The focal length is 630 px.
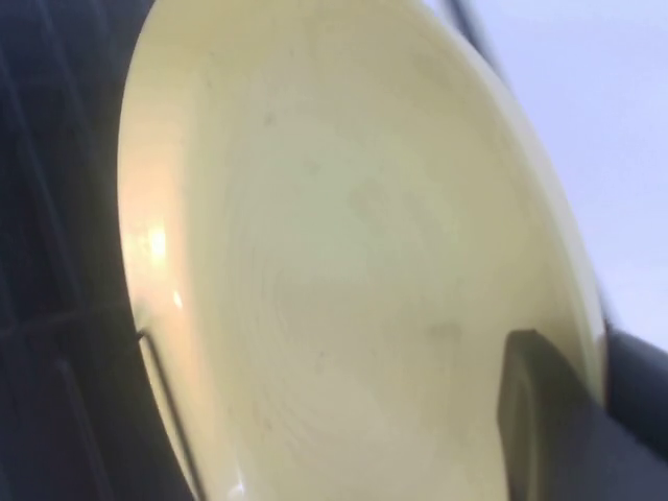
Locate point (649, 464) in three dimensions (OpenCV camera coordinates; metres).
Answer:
(0.037, 0.023, 0.072)

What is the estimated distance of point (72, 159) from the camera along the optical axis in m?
0.359

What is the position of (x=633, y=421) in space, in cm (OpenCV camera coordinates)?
(4.9, 2.6, 10.2)

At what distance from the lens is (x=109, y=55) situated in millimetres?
396

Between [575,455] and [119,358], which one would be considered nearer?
[575,455]

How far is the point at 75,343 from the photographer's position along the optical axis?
32.3 cm

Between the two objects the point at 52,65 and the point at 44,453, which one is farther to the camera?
the point at 52,65

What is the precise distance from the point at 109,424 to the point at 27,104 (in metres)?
0.184

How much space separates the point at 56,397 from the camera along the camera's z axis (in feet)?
1.014

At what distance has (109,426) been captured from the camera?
31.6 centimetres

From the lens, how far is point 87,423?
31.1cm

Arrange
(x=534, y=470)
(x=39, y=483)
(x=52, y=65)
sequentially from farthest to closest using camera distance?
(x=52, y=65), (x=39, y=483), (x=534, y=470)

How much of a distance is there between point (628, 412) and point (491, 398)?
0.045 meters

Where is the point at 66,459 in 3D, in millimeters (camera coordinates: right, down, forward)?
(-122, 95, 300)

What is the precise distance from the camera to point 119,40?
40.6 cm

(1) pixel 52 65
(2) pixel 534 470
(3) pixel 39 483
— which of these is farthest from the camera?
(1) pixel 52 65

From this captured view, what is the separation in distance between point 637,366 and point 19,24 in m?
0.393

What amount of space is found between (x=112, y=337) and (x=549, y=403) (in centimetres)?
28.6

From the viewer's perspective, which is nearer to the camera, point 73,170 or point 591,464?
point 591,464

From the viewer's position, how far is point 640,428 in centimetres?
10.0

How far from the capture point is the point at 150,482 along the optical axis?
12.40 inches

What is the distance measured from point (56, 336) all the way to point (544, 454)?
29.4 cm
